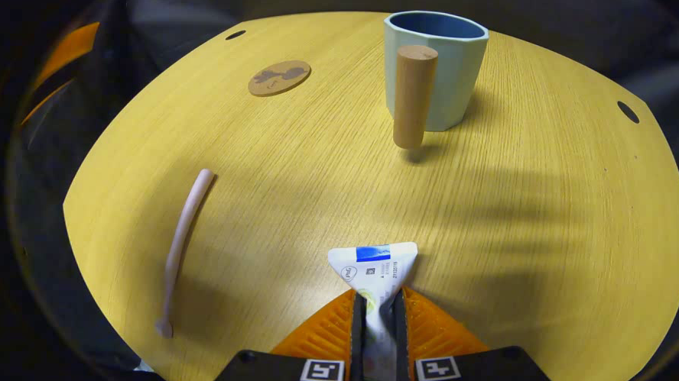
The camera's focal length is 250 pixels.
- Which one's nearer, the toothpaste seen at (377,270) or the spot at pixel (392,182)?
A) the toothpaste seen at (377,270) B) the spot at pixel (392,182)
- A)
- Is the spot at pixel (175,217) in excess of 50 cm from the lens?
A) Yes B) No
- B)
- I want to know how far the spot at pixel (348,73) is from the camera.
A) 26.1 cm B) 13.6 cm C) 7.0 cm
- A)
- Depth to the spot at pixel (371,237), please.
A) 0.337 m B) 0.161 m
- B)
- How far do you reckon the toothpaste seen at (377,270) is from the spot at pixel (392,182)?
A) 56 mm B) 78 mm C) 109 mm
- B)
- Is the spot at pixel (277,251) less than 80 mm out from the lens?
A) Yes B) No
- B)
